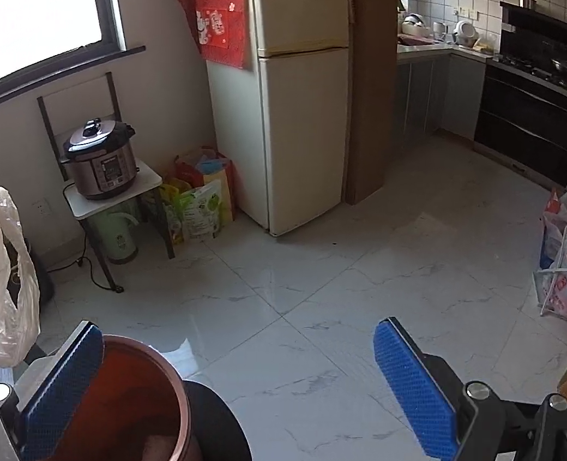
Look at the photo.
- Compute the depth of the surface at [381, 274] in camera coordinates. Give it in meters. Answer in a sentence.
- The camera sees the surface at [381, 274] at a depth of 1.5 m.
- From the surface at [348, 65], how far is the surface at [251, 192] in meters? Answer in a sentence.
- Taking depth into account, the surface at [348, 65] and the surface at [251, 192] are 0.8 m apart.
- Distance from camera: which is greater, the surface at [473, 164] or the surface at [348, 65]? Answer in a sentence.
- Measured from the camera, the farther of the surface at [473, 164] and the surface at [348, 65] is the surface at [473, 164].
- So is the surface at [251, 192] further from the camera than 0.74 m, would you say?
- Yes.
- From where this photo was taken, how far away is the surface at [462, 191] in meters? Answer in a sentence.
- The range from the camera to the surface at [462, 191] is 2.0 m.
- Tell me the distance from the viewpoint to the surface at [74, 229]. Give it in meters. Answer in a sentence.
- The camera is separated from the surface at [74, 229] by 1.5 m.
